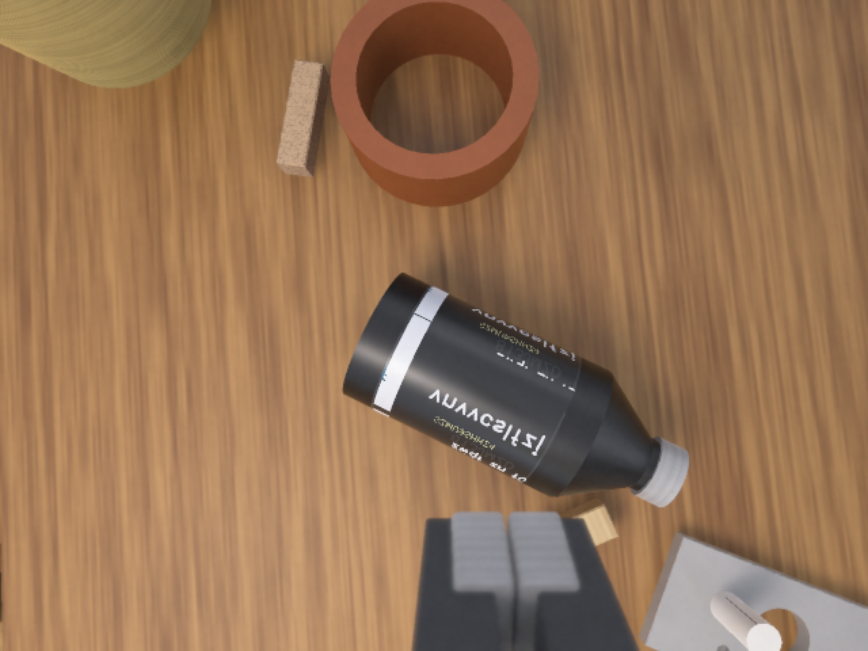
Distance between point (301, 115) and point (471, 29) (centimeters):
9.9
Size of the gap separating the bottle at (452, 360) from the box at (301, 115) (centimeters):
8.2
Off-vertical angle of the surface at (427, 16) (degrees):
0
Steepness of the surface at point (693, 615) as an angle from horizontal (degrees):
0
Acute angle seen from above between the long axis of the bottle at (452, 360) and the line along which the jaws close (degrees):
26
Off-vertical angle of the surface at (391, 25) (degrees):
1
